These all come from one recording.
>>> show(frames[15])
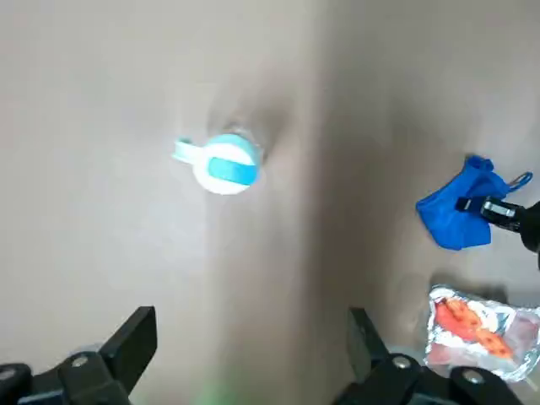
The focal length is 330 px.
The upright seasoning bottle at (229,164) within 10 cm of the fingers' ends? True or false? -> false
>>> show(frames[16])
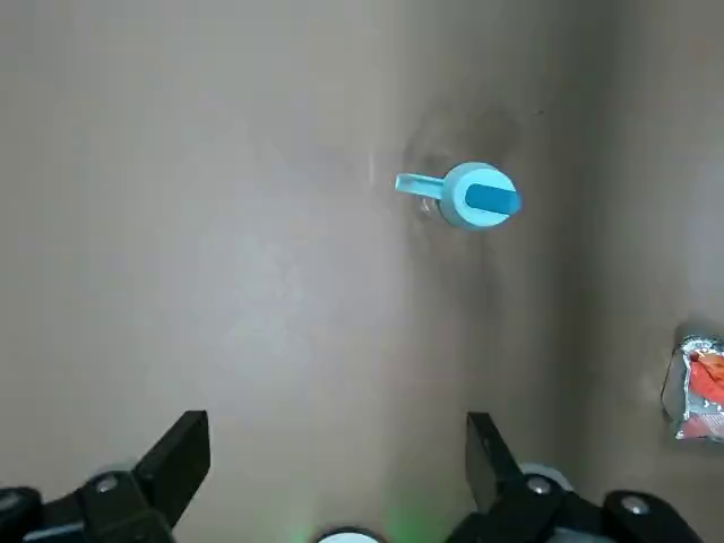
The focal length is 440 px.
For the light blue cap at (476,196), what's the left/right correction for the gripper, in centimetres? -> 10.6 cm right
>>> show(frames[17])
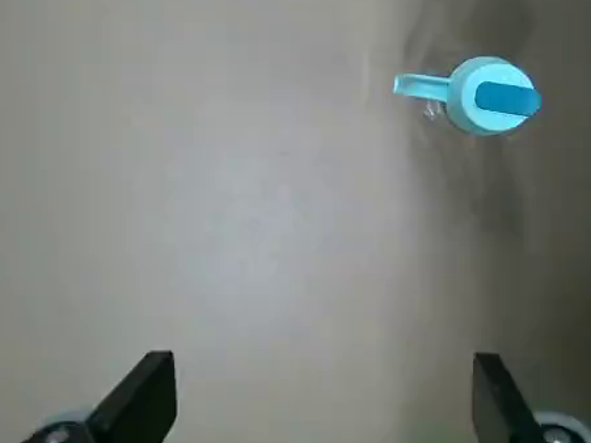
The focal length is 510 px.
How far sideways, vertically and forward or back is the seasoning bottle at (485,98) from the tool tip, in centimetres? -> 10.7 cm right, 9.6 cm up, 26.1 cm forward
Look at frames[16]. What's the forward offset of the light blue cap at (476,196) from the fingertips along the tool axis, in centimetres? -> roughly 26.2 cm
